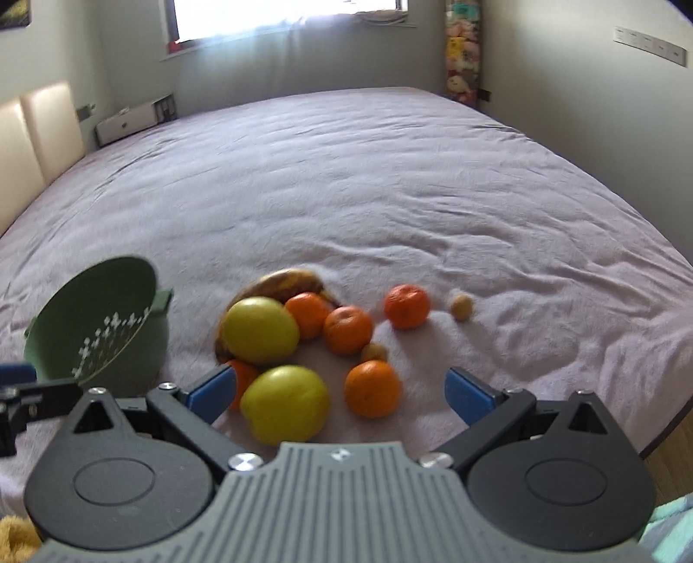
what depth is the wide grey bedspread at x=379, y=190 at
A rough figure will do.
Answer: 54 centimetres.
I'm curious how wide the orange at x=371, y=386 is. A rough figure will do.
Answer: 5 centimetres.
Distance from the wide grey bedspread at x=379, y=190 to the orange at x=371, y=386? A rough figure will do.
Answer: 39 centimetres.
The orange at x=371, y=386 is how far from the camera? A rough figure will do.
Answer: 25 centimetres.
